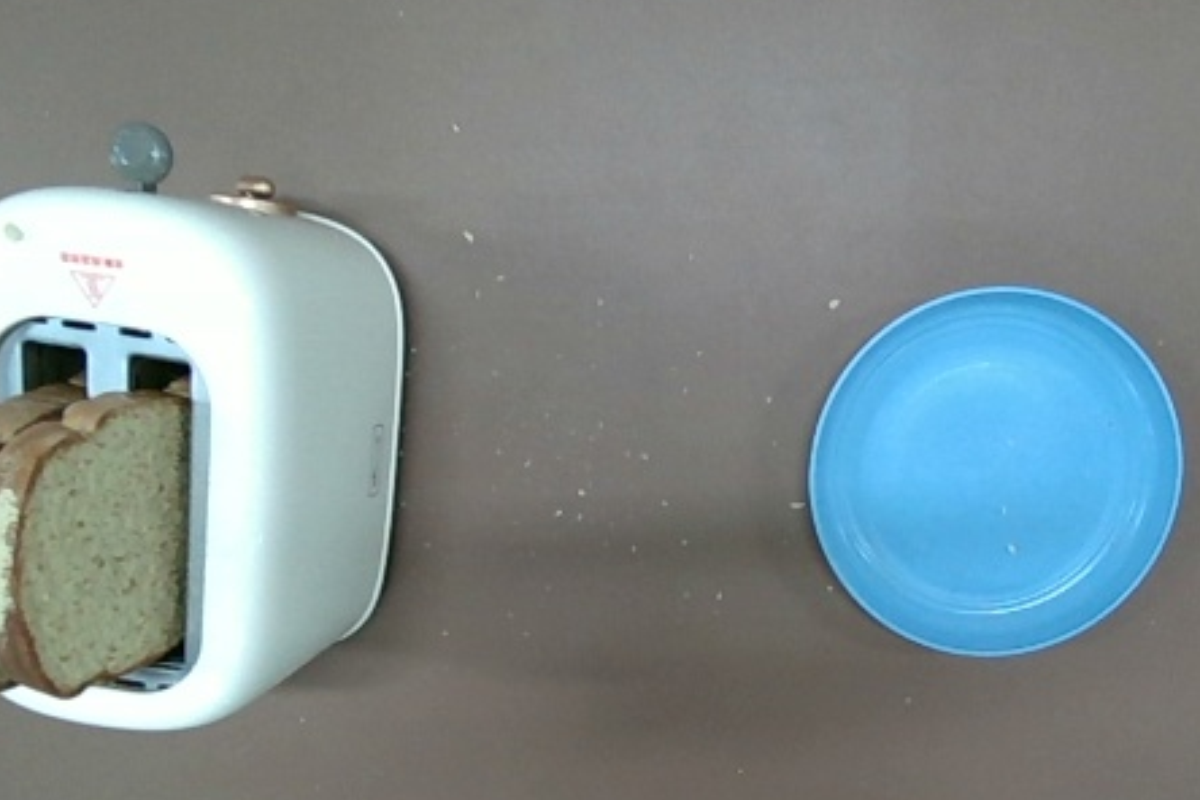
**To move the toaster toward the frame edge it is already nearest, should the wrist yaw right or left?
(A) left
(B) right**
(B)

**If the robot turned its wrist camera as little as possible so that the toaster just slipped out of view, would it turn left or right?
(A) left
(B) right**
(B)

